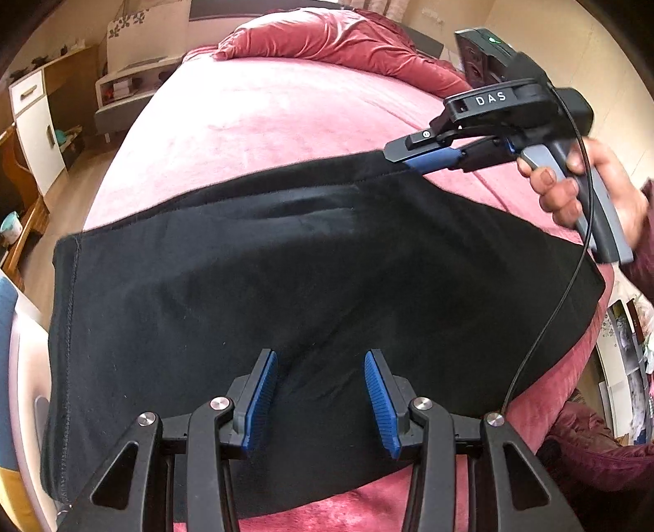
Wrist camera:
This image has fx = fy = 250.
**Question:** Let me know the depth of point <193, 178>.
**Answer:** ~24cm.

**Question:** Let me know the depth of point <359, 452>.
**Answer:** ~11cm.

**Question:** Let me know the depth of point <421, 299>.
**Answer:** ~17cm.

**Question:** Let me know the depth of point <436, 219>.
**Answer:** ~21cm.

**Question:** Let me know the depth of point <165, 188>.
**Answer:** ~22cm.

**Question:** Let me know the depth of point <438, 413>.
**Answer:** ~7cm.

